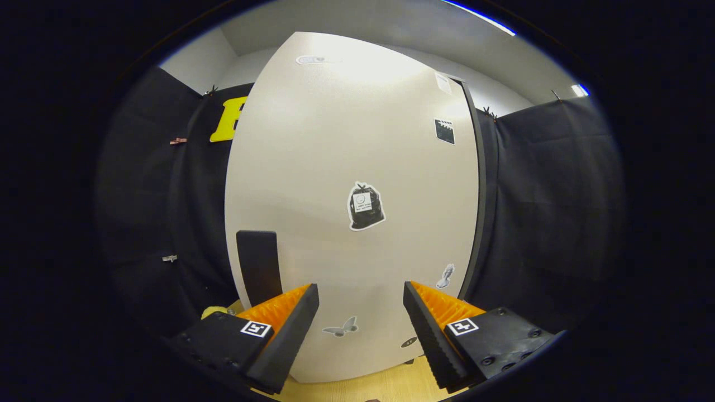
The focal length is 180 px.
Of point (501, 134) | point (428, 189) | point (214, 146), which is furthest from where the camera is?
point (501, 134)

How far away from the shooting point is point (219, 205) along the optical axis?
621 mm

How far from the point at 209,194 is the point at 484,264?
1426 millimetres

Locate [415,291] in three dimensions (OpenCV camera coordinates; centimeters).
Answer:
(4.4, 7.8, 13.1)

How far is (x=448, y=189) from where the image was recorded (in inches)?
9.13

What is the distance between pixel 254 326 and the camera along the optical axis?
0.07 meters

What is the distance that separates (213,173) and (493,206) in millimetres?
1369

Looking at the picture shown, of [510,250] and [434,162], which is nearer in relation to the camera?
[434,162]

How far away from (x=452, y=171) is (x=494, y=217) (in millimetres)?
796

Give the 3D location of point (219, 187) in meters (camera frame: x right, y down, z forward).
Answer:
(-0.621, -0.106, 0.621)

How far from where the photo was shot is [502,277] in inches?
27.63

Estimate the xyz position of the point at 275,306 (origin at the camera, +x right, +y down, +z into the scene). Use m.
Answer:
(-0.063, 0.082, 0.104)

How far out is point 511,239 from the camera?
709 mm

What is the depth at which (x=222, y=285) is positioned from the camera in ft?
2.00

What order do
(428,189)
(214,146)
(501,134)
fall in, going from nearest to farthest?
(428,189), (214,146), (501,134)

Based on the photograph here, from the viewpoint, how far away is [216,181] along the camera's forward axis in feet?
2.02

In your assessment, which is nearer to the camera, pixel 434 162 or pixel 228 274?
pixel 434 162

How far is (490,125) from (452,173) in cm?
93.1

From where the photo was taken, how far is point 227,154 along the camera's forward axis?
625 mm

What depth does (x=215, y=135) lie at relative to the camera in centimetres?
60.0

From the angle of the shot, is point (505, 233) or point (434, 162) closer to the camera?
point (434, 162)

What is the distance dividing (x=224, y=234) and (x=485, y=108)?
1.64 m

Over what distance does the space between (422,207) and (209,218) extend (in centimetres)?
85.0
